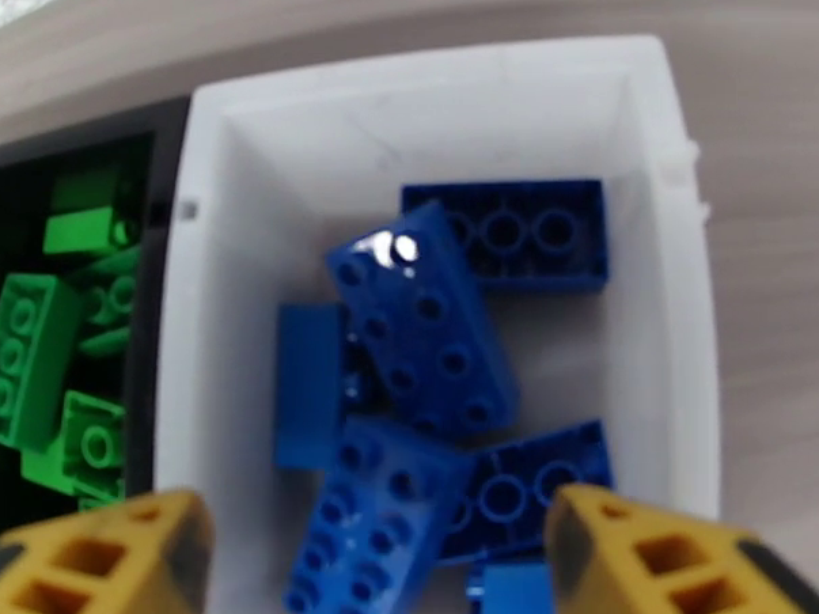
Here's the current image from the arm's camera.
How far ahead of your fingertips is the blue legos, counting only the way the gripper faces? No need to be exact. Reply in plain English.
The gripper's remaining advance to be level with the blue legos is 6 centimetres.
